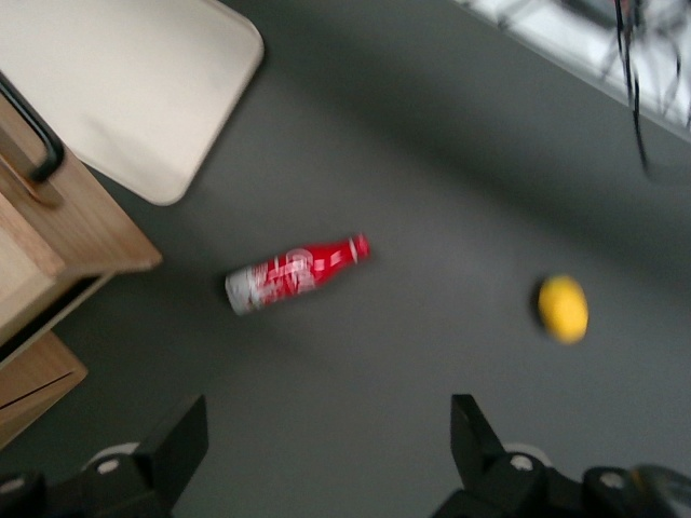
How much distance separates the camera from point (158, 124)? In metres, please. 0.545 m
What is the true 3D distance from point (378, 475) to point (69, 295)? In metres, please. 0.476 m
Point (441, 479) closer than 0.4 m to the lens? True or false? False
From the camera's point of view, which is nearer: point (217, 409) or point (22, 240)? Point (22, 240)
Tell me the distance from the viewpoint to point (69, 295). In metres, please. 0.314 m
